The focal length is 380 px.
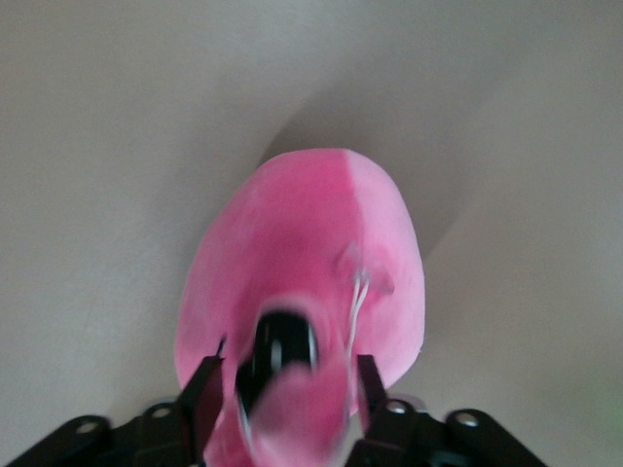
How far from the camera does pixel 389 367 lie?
193mm

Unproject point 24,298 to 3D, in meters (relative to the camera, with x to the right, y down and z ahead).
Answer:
(-0.236, 0.052, 0.305)

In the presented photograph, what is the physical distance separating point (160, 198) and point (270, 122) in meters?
0.099

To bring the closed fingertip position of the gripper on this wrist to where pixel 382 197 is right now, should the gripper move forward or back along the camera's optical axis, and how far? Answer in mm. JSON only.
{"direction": "forward", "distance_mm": 40}

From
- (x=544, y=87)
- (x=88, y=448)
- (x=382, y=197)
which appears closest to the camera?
(x=88, y=448)

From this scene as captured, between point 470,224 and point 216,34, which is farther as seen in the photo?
point 470,224

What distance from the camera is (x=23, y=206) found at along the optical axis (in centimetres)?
27.3

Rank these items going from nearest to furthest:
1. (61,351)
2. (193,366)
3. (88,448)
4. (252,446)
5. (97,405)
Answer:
(88,448)
(252,446)
(193,366)
(61,351)
(97,405)

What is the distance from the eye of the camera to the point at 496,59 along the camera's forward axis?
0.249 m

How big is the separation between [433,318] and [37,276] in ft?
1.089

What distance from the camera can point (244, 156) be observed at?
0.267 meters

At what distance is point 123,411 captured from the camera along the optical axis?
14.22 inches

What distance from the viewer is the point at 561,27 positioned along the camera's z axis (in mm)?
243

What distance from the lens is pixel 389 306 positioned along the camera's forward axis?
189 millimetres

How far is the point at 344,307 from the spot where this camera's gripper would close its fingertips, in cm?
3.7

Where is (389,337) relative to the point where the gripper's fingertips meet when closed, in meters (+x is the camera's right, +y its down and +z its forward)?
(0.049, -0.008, 0.026)

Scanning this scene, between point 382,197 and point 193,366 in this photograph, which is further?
point 382,197

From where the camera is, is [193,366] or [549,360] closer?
[193,366]

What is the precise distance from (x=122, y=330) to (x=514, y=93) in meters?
0.359

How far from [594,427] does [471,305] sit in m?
0.236

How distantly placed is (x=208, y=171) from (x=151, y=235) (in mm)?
70

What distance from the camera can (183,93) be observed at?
248 mm

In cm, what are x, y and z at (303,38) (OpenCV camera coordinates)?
(-0.7, -12.5, 23.8)

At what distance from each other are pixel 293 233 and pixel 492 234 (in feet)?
0.649

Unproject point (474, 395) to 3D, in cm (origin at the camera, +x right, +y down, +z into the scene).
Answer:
(16.2, 16.2, 37.8)

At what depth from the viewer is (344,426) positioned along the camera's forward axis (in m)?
0.158

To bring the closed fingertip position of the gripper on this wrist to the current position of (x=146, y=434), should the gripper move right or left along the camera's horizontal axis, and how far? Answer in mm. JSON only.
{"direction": "left", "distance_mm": 35}
